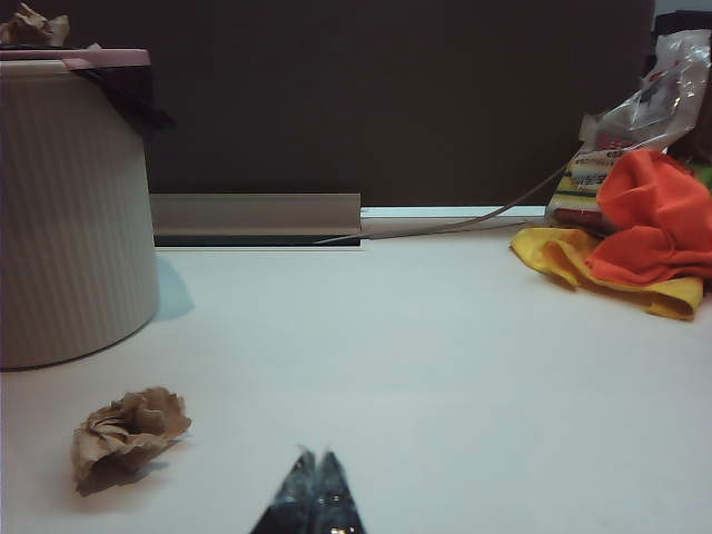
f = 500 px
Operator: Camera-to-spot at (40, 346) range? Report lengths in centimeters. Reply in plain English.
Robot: From where the picture was taken, the spot at (40, 346) is about 44.1 cm away.
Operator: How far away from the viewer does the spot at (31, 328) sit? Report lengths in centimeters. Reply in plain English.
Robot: The image puts the spot at (31, 328) at a depth of 43.1 cm.
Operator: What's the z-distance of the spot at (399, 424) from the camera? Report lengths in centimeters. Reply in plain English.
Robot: The spot at (399, 424) lies at roughly 37.6 cm from the camera.
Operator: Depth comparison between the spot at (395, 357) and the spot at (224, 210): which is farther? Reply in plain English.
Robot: Of the spot at (395, 357) and the spot at (224, 210), the more distant from the viewpoint is the spot at (224, 210).
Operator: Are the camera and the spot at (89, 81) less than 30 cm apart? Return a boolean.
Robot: False
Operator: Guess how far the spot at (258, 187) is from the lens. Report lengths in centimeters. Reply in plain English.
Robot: The spot at (258, 187) appears at a camera distance of 82.0 cm.
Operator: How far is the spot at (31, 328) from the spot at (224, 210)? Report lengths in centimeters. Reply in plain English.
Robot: The segment joining the spot at (31, 328) and the spot at (224, 210) has a length of 40.8 cm.
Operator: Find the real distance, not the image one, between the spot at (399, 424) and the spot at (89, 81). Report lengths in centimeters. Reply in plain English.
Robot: The distance separating the spot at (399, 424) and the spot at (89, 81) is roughly 35.0 cm.
